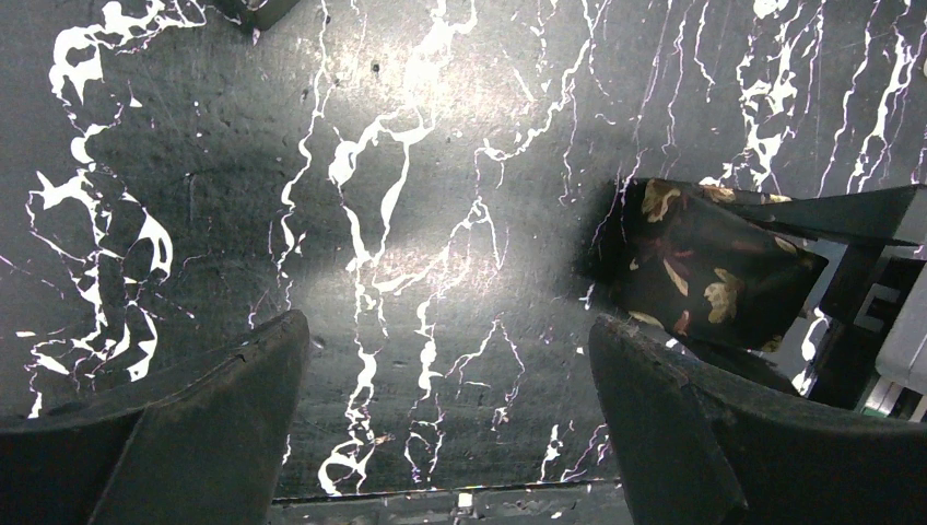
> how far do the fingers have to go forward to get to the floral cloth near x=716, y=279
I'd say 65 millimeters.
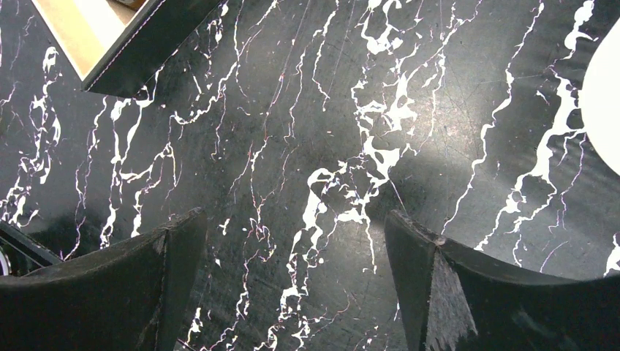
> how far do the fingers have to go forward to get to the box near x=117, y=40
I'd say 159 millimeters.
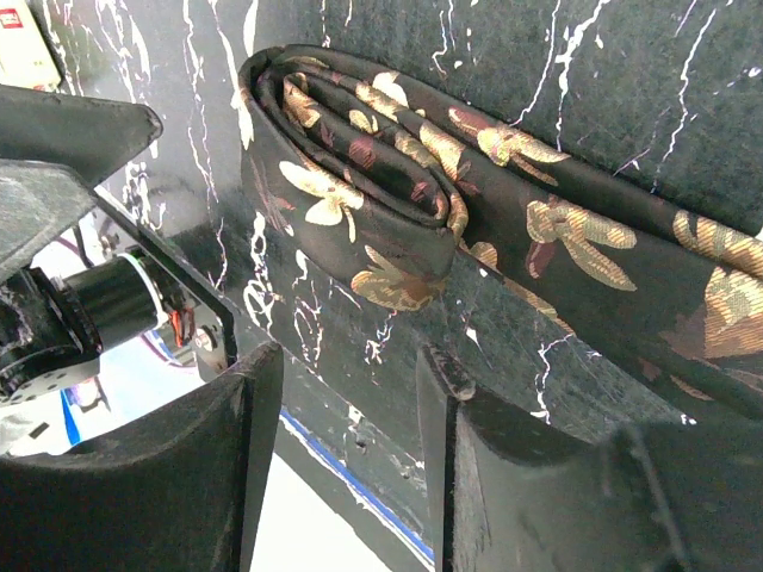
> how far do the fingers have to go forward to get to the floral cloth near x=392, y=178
I'd say 42 millimeters.
